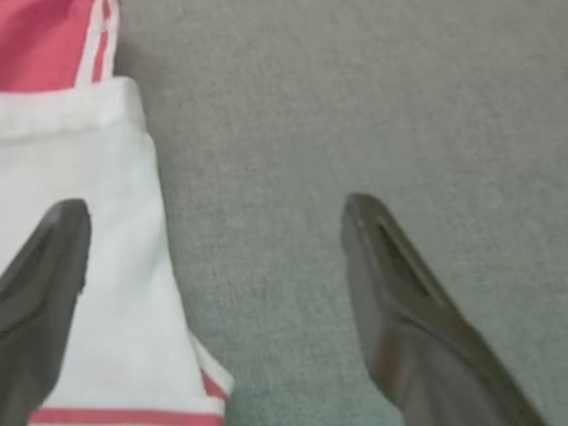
Give me the depth of the spot at (324,47).
10.2 inches
Distance of the spot at (182,204) from the lens?
8.2 inches
What distance separates the spot at (497,127) from the spot at (73,1)?
7.0 inches
Would you say the spot at (301,127) or the spot at (317,383) is farther from the camera?
The spot at (301,127)
Is the spot at (118,263) farther from the camera than the spot at (73,1), or is it the other way around?
The spot at (73,1)
what is distance of the spot at (497,127) to the camera
9.3 inches
